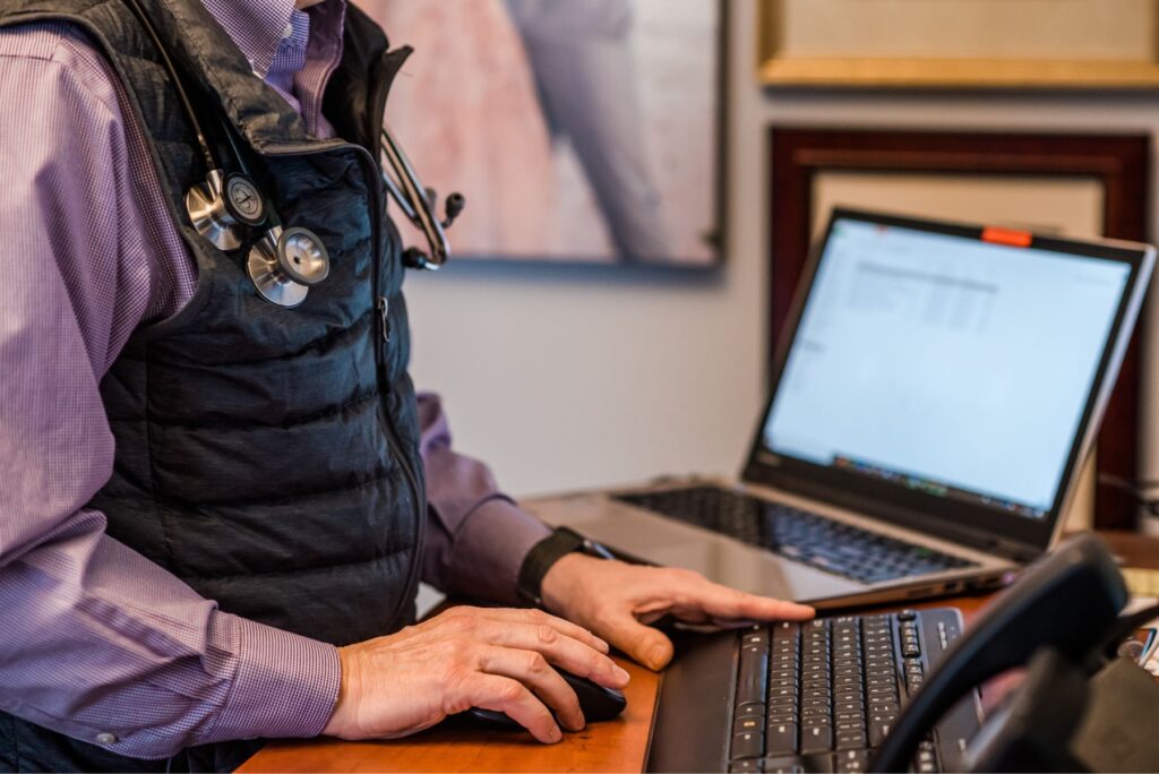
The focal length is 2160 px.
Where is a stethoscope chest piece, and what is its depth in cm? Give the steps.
Pixel: (288, 264)
Opposite edges: (256, 287), (322, 240)
Apparent size = sqrt((322 - 256)^2 + (287 - 240)^2) = 81 px
Real size: about 4.9 cm
Depth = focal length * real size / apparent size = 2160 * 4.9 / 81 = 130.7 cm
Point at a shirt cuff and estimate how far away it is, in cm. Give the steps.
Pixel: (280, 685)
Opposite edges: (228, 738), (320, 642)
Apparent size = sqrt((320 - 228)^2 + (738 - 642)^2) = 133 px
Real size: about 7.8 cm
Depth = focal length * real size / apparent size = 2160 * 7.8 / 133 = 126.7 cm
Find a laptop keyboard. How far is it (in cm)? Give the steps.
Pixel: (795, 532)
Opposite edges: (615, 497), (972, 564)
Apparent size = sqrt((972 - 615)^2 + (564 - 497)^2) = 363 px
Real size: about 28.3 cm
Depth = focal length * real size / apparent size = 2160 * 28.3 / 363 = 168.4 cm
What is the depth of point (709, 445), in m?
2.27
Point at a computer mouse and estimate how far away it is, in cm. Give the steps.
Pixel: (584, 693)
Opposite edges: (470, 717), (623, 695)
Apparent size = sqrt((623 - 470)^2 + (717 - 695)^2) = 155 px
Real size: about 9.3 cm
Depth = focal length * real size / apparent size = 2160 * 9.3 / 155 = 129.6 cm
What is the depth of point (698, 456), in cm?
227.3
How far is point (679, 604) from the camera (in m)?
1.45
